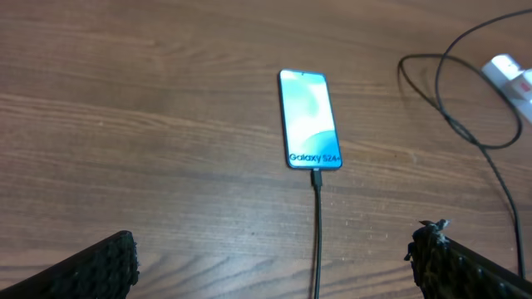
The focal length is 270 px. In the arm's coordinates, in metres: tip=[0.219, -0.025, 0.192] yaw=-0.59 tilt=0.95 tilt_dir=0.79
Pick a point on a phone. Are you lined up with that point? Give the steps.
Phone: at (311, 136)
Where the gripper would land, going straight down: (213, 272)
Gap right in the image: about 0.113 m
Gap up in the image: about 0.169 m
Image right, in the arm's axes = (cos(yaw), sin(yaw)) = (cos(-0.59), sin(-0.59)) = (0.831, -0.556)
Image up, in the arm's axes = (-sin(yaw), cos(yaw)) = (0.556, 0.831)
Move = gap right * image right + gap up * image up = 0.113 * (0.831, -0.556) + 0.169 * (0.556, 0.831) = (0.188, 0.078) m
Goal = tip + move = (0.219, -0.025) + (0.188, 0.078) = (0.407, 0.053) m
Length of the move = sqrt(0.188^2 + 0.078^2) = 0.204 m
Lined up (within 0.02 m)? 0.204 >= 0.02, so no
